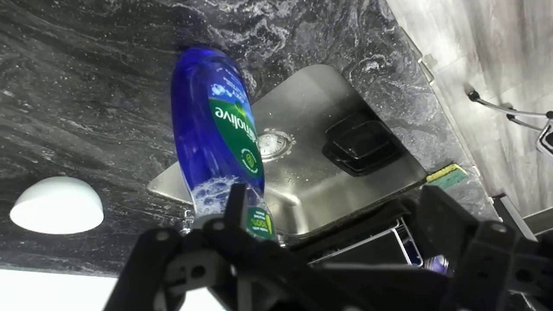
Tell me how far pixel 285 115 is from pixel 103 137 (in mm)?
364

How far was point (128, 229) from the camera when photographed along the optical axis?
63.7 cm

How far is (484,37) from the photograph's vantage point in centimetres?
165.8

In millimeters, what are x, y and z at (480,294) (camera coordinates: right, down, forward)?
(49, 33, 76)

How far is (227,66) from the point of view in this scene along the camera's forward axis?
35.1 centimetres

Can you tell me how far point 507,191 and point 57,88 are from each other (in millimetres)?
4633

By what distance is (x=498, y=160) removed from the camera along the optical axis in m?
3.013

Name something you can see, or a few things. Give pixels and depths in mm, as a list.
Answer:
- bottle (211, 125): 274 mm
- steel sink (311, 183): 945 mm

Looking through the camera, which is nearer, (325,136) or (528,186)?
(325,136)

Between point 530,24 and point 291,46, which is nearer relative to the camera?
point 291,46

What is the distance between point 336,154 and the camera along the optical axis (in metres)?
0.781

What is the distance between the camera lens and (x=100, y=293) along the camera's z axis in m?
0.553

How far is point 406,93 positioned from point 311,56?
7.21 inches

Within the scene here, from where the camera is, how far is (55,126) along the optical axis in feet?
1.304

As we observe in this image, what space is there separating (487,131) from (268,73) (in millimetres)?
2673

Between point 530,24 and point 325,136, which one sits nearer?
point 325,136

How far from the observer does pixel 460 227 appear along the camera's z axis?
0.127 m

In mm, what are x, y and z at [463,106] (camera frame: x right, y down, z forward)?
(1259, -344, 2134)
